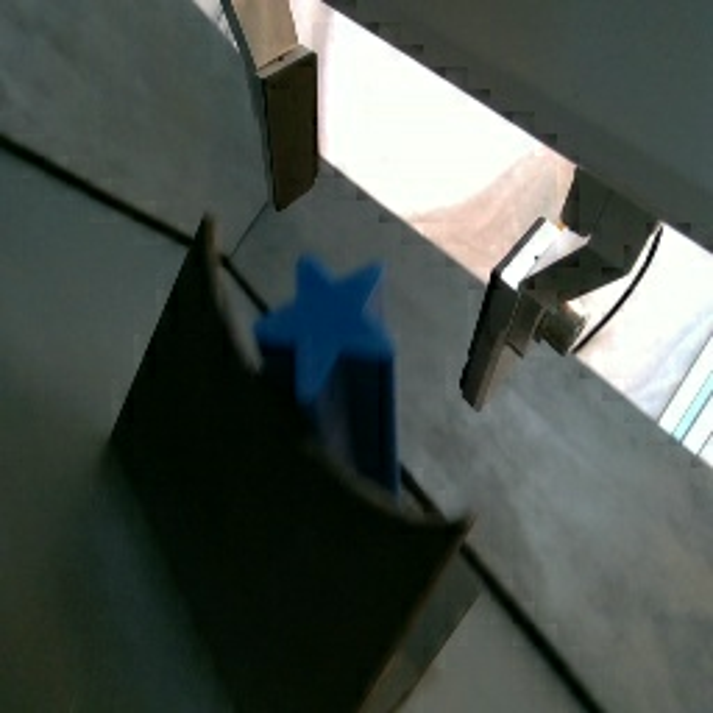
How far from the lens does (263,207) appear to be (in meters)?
0.538

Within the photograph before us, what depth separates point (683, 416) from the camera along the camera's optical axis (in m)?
0.412

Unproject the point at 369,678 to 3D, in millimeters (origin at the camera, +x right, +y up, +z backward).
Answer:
(5, -57, -104)

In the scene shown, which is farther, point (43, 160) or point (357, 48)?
point (357, 48)

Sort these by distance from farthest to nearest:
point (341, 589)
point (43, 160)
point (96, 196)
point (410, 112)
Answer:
point (410, 112) → point (96, 196) → point (43, 160) → point (341, 589)

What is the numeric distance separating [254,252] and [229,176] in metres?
0.070

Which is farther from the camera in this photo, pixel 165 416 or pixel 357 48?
pixel 357 48

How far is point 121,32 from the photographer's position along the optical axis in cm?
39.1

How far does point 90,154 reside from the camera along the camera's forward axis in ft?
1.179

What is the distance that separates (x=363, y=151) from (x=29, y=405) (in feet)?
1.988

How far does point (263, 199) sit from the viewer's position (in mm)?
539

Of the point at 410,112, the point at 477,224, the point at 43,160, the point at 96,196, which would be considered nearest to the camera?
the point at 43,160

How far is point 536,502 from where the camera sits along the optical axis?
0.330 m

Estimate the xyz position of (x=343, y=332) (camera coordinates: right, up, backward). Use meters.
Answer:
(-0.001, 0.006, -0.126)

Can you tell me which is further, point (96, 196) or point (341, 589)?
point (96, 196)

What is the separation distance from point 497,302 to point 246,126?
48.2cm

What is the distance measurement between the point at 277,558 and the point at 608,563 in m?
0.282

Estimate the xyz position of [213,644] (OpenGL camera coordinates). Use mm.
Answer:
(-40, -64, -129)

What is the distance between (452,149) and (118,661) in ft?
1.984

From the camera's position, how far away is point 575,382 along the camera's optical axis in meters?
0.395

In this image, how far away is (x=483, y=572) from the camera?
30.4 centimetres

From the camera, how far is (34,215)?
0.268 metres

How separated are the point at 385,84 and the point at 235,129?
0.289 meters
